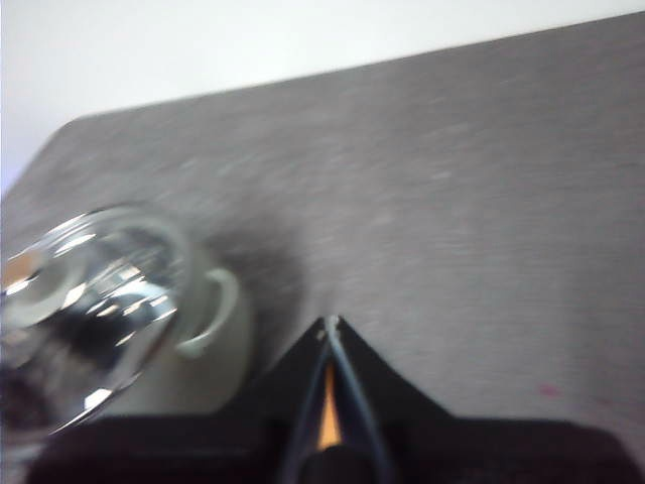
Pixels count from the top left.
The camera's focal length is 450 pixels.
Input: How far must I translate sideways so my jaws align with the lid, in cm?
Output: left by 22.8 cm
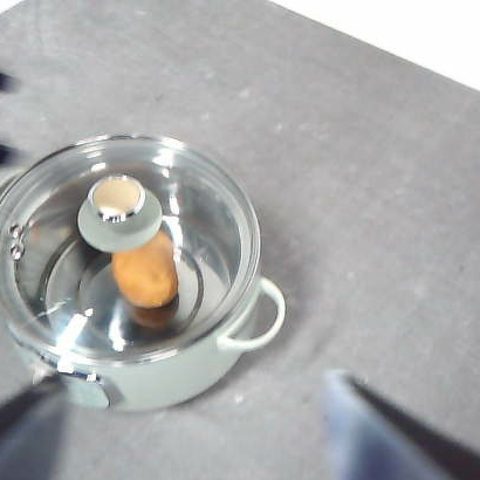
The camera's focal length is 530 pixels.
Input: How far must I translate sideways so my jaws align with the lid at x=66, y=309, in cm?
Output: left by 13.6 cm
